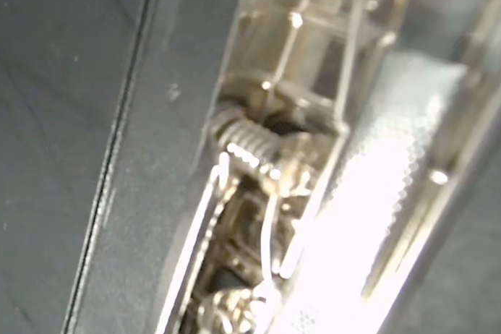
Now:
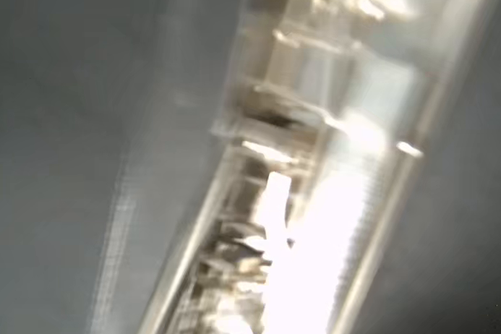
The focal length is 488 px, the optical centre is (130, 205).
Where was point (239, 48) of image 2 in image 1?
[241, 31]
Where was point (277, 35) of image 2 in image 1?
[293, 17]
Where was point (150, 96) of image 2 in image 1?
[133, 82]
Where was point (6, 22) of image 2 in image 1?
out of view
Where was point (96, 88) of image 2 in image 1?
[71, 68]
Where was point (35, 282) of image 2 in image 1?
out of view
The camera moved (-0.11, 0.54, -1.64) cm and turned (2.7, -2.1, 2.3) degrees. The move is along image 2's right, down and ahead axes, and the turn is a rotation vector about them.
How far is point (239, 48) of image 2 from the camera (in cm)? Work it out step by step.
In image 1: (241, 31)
Lens distortion: small, but non-square pixels can throw off triangulation
Estimated depth: about 9.2 cm
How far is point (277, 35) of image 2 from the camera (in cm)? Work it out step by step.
In image 1: (293, 17)
Lens distortion: small, but non-square pixels can throw off triangulation
Estimated depth: about 8.7 cm
